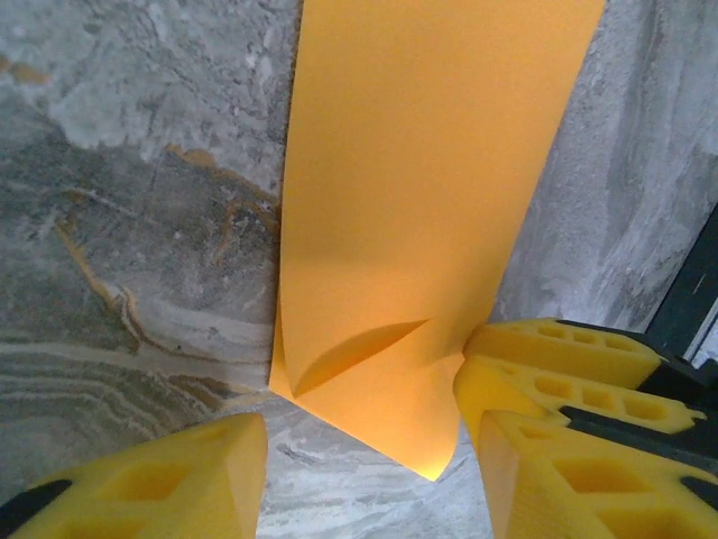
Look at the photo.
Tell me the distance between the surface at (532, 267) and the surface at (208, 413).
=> 14.0 centimetres
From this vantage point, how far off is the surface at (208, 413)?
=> 9.4 centimetres
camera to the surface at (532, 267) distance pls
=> 18.3 centimetres
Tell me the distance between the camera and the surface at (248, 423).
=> 8.3 centimetres
